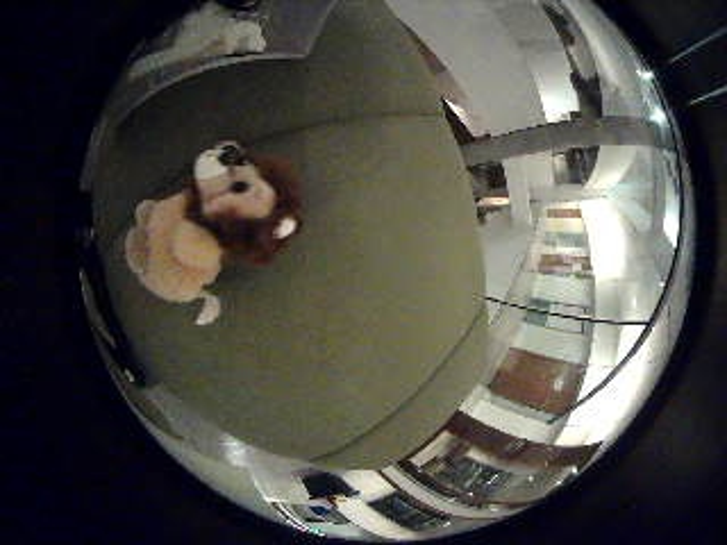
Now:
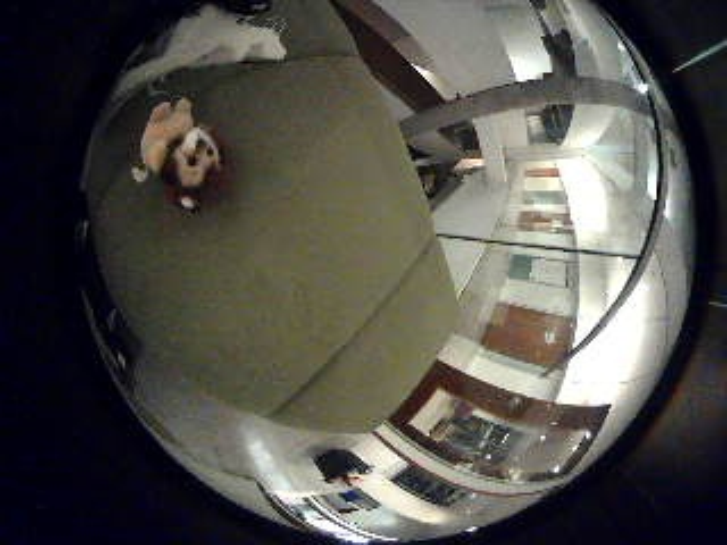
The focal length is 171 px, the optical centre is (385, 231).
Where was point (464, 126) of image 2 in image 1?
[492, 163]
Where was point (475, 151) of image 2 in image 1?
[501, 189]
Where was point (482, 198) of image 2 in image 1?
[506, 240]
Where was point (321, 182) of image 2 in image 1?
[413, 273]
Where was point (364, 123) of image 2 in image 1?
[450, 202]
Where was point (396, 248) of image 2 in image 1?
[455, 322]
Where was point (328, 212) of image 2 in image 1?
[414, 301]
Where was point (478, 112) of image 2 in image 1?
[508, 153]
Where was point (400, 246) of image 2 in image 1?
[459, 319]
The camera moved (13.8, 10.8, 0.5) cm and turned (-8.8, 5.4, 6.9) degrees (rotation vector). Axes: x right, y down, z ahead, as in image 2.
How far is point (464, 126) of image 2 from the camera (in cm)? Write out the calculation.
Same point in image 1: (492, 163)
Lens distortion: too large to triangulate
Depth by eye ≈ 529.7 cm
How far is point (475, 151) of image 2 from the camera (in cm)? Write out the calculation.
Same point in image 1: (501, 189)
Lens distortion: too large to triangulate
Depth by eye ≈ 573.0 cm
